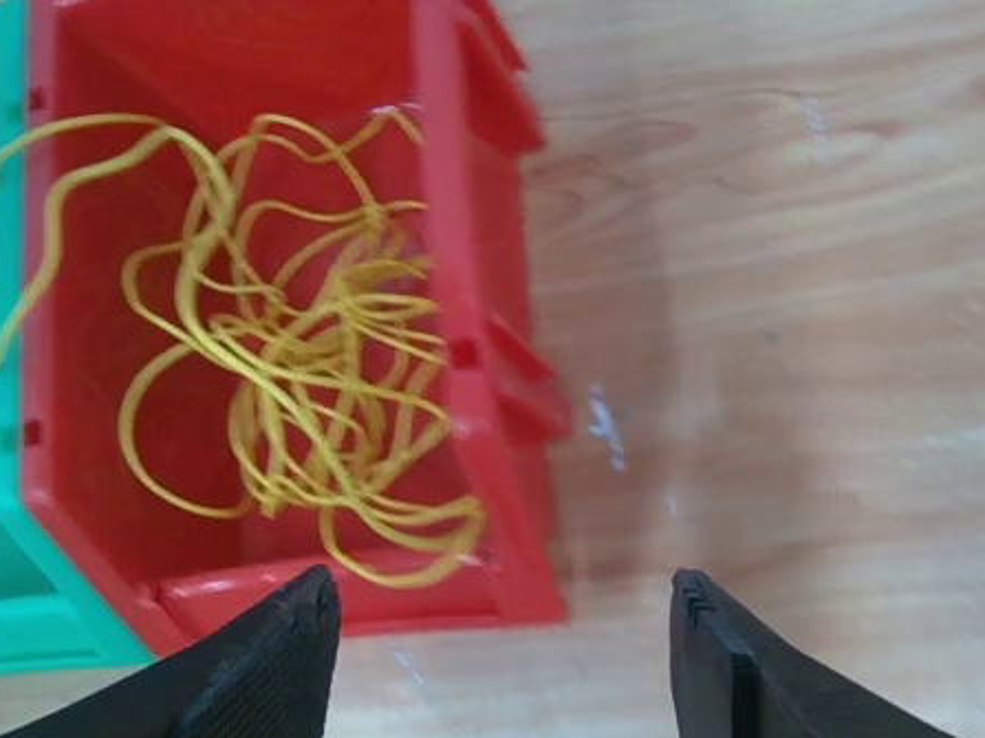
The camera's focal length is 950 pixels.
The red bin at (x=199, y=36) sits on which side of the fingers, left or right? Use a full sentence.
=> To center on the red bin, the arm must translate left.
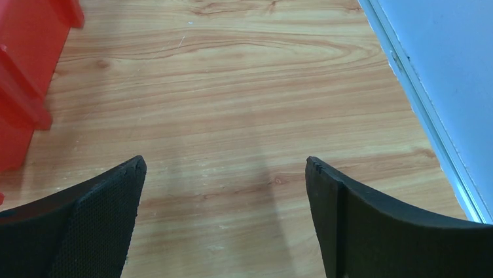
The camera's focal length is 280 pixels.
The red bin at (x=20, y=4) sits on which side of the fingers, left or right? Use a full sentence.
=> To center on the red bin, the arm must translate left.
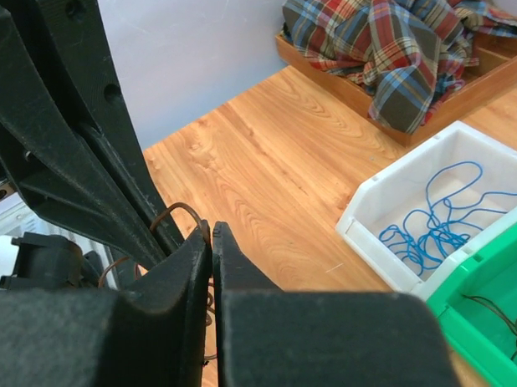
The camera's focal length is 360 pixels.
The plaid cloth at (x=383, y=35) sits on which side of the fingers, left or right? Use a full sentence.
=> To center on the plaid cloth, the arm must translate right.
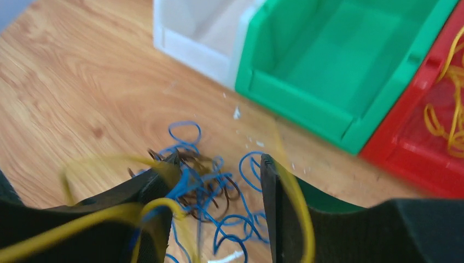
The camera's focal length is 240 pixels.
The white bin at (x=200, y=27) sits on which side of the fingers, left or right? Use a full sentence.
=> To center on the white bin, the arm must translate left.
